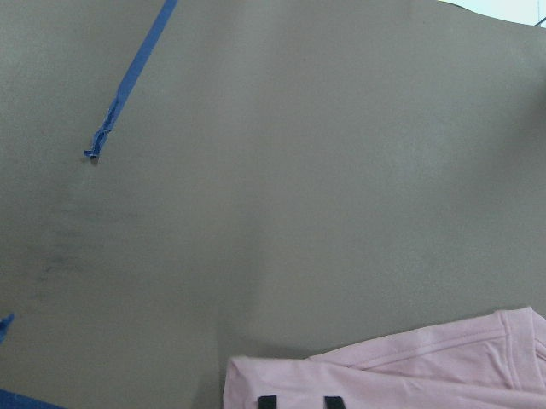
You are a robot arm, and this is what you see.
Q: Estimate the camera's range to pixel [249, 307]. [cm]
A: 24.4 centimetres
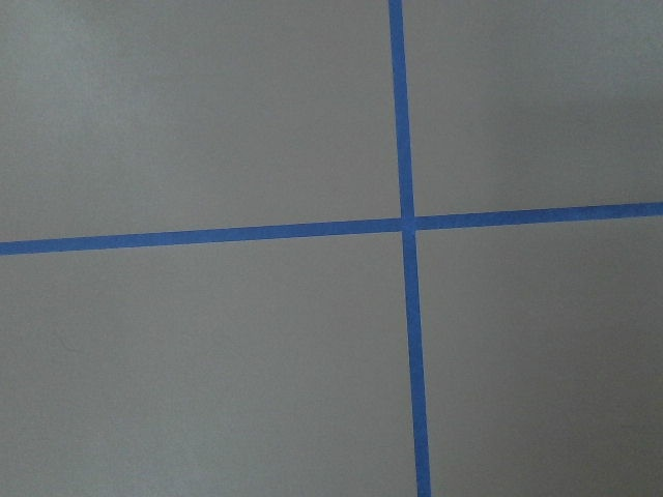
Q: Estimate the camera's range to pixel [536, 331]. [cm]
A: 37.8 centimetres
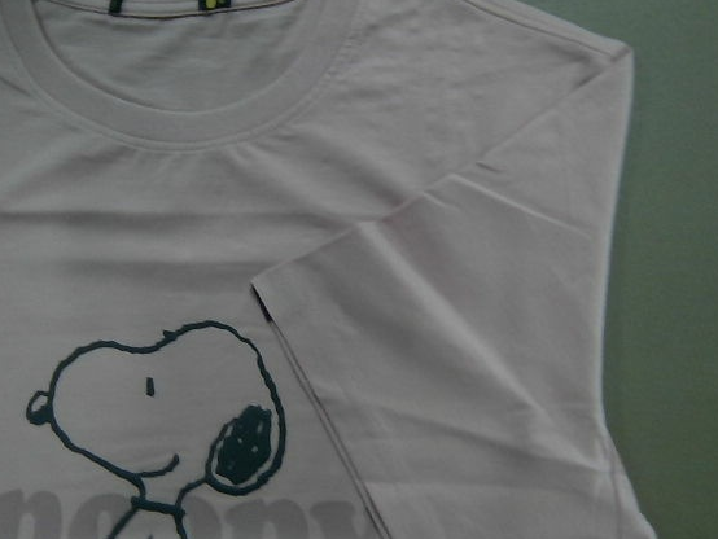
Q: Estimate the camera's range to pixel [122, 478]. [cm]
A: 26.9 centimetres
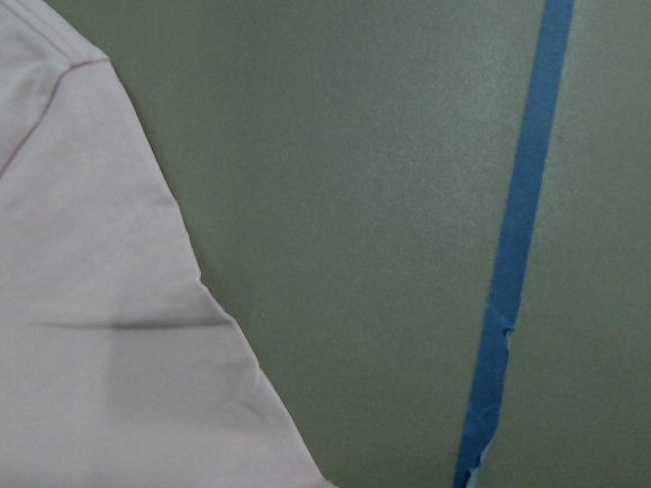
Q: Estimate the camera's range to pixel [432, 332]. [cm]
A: 17.3 centimetres
